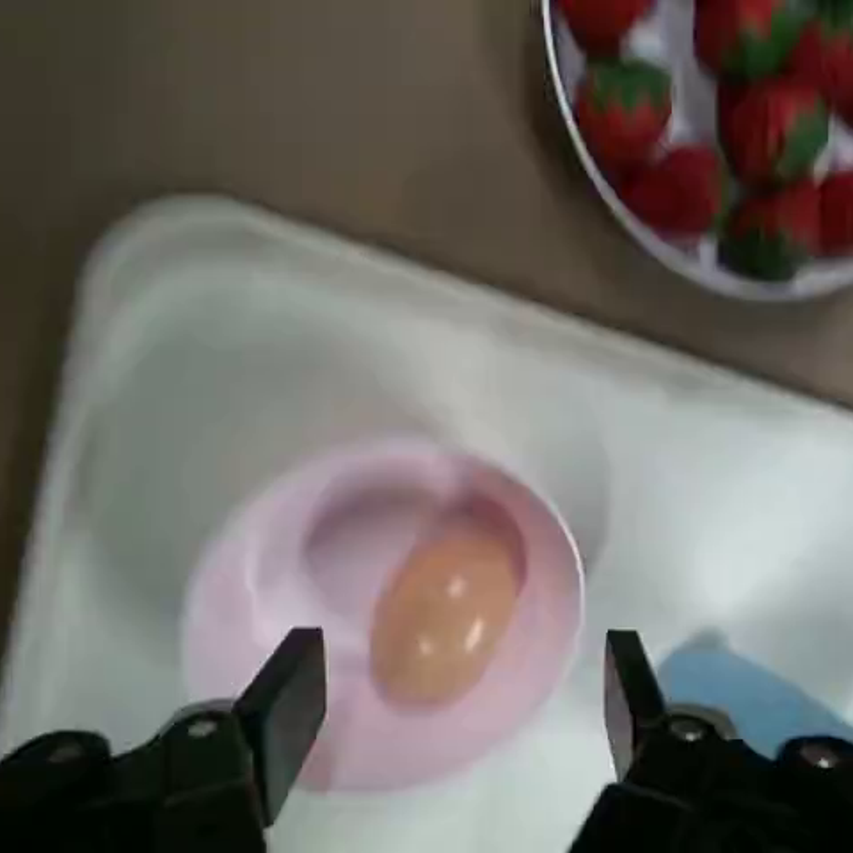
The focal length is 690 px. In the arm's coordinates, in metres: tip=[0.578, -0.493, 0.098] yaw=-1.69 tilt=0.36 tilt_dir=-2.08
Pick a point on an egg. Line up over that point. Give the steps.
Egg: pixel (443, 615)
Spot straight below the gripper: (409, 542)
Error right in the picture ≈ 0.006 m
Error up in the picture ≈ -0.017 m
Picture right, in the arm's axes = (cos(yaw), sin(yaw)) = (cos(-1.69), sin(-1.69)) = (-0.119, -0.993)
Picture up, in the arm's axes = (-sin(yaw), cos(yaw)) = (0.993, -0.119)
Move = error right * picture right + error up * picture up = 0.006 * (-0.119, -0.993) + (-0.017) * (0.993, -0.119) = (-0.018, -0.004) m
Target = tip + move = (0.578, -0.493) + (-0.018, -0.004) = (0.560, -0.497) m
Distance to move = sqrt((-0.018)^2 + (-0.004)^2) = 0.018 m
Lined up before the move (within 0.02 m)? 0.018 < 0.02, so yes
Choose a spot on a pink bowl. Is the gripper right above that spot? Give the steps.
Pink bowl: pixel (251, 551)
Spot straight below the gripper: (409, 542)
Error right in the picture ≈ -0.047 m
Error up in the picture ≈ 0.005 m
Picture right, in the arm's axes = (cos(yaw), sin(yaw)) = (cos(-1.69), sin(-1.69)) = (-0.119, -0.993)
Picture up, in the arm's axes = (-sin(yaw), cos(yaw)) = (0.993, -0.119)
Move = error right * picture right + error up * picture up = -0.047 * (-0.119, -0.993) + 0.005 * (0.993, -0.119) = (0.011, 0.046) m
Target = tip + move = (0.578, -0.493) + (0.011, 0.046) = (0.589, -0.447) m
Distance to move = sqrt(0.011^2 + 0.046^2) = 0.047 m
Lined up (within 0.02 m)? 0.047 >= 0.02, so no
